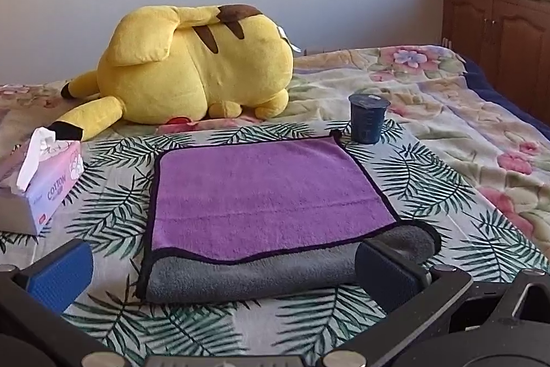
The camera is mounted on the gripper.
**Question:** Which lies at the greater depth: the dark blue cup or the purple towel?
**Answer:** The dark blue cup.

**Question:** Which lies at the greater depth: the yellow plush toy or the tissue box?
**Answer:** The yellow plush toy.

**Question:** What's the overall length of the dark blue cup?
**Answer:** Approx. 0.080 meters.

